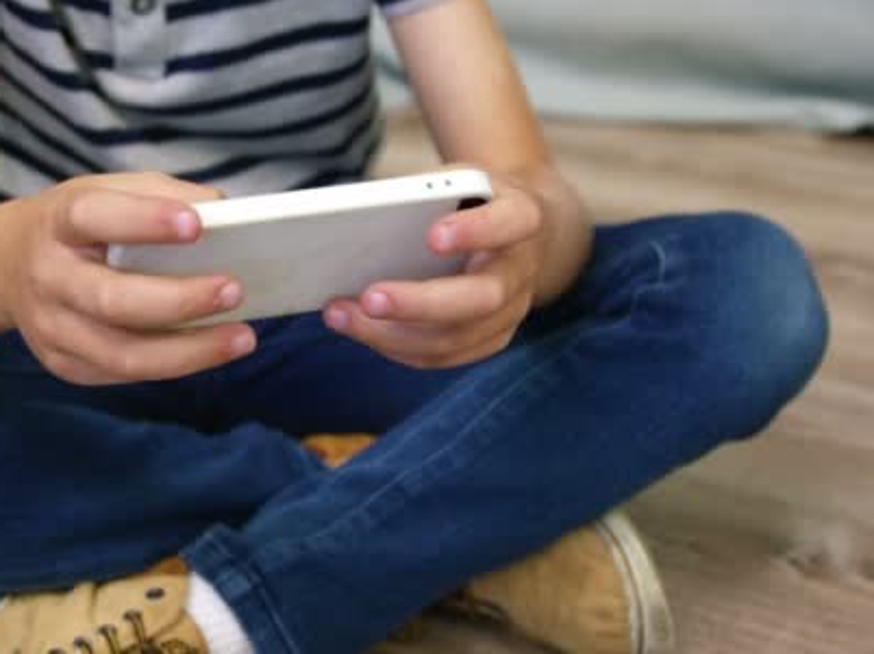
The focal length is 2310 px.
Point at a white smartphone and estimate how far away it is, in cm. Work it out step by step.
Position in the image: (316, 240)
Opposite edges: (111, 266), (490, 196)
Span in the image = √((490 − 111)² + (266 − 196)²) = 385 px
Actual span ≈ 14.0 cm
Distance from the camera = focal length × actual span / span in the image = 2310 × 14.0 / 385 = 84.0 cm
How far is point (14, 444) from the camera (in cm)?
102.3
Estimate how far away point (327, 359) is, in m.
1.130
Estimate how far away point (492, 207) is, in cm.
85.9
